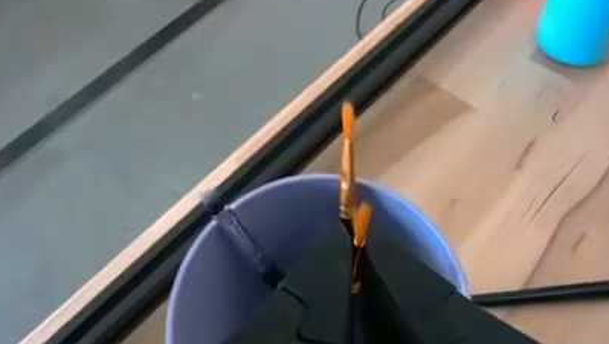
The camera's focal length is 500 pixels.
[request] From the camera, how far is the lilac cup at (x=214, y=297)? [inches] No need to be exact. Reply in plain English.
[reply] From where the picture was taken, the lilac cup at (x=214, y=297) is about 6 inches away.
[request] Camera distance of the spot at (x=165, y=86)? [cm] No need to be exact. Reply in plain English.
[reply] The depth of the spot at (x=165, y=86) is 150 centimetres.
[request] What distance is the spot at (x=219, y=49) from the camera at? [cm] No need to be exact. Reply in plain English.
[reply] The estimated depth of the spot at (x=219, y=49) from the camera is 155 centimetres.
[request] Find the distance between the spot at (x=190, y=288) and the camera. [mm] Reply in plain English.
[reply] The z-distance from the camera to the spot at (x=190, y=288) is 136 millimetres.
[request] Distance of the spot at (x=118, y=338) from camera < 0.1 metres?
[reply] No
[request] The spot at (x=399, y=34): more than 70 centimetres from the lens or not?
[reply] No
